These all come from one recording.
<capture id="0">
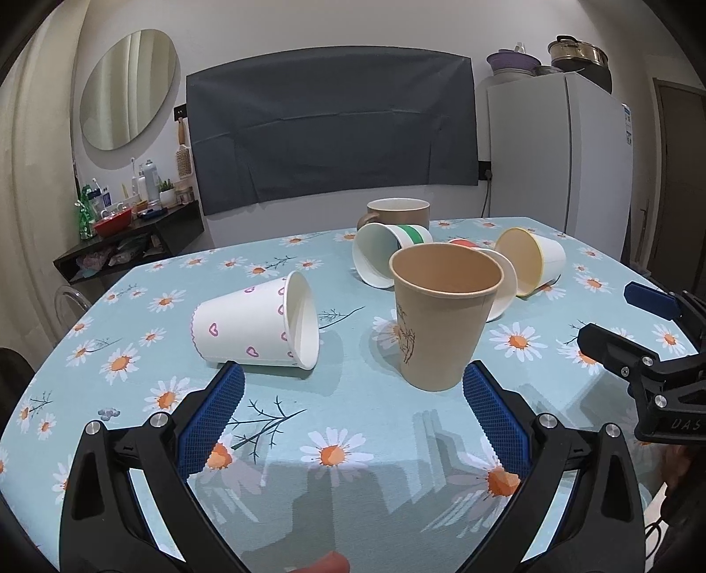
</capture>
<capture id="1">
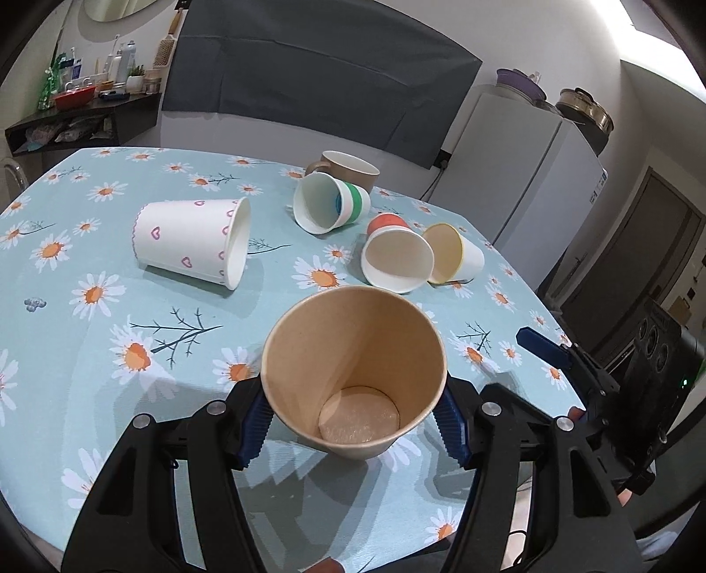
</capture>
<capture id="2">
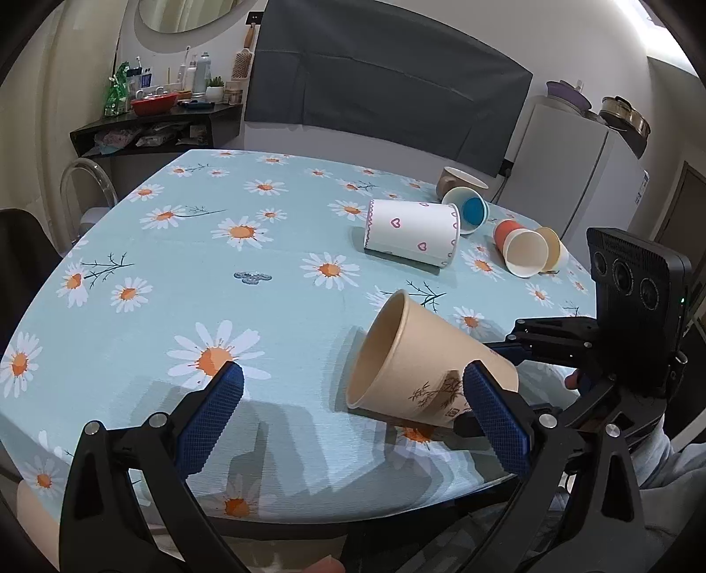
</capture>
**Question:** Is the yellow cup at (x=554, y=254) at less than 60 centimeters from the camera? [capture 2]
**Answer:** Yes.

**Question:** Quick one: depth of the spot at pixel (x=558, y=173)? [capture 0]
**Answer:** That's 64.3 centimeters.

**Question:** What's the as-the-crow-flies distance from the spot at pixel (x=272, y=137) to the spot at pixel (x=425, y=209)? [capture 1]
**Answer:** 65.5 centimeters

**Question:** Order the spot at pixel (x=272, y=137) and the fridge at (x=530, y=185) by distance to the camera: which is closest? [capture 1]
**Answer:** The fridge at (x=530, y=185).

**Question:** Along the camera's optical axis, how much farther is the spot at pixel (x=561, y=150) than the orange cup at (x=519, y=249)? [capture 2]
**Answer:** Around 42.4 centimeters deeper.

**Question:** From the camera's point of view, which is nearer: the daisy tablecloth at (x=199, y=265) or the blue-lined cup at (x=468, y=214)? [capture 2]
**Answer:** The daisy tablecloth is nearer the lens.

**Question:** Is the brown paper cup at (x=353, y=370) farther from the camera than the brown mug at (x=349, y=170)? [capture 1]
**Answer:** No.

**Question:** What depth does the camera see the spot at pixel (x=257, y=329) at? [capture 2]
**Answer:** It's 17.7 centimeters away.

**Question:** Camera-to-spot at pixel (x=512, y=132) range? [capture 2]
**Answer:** The spot at pixel (x=512, y=132) sits about 96.7 centimeters away.

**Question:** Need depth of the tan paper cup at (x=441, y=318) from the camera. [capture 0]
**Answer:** Roughly 13.5 centimeters from the viewpoint.

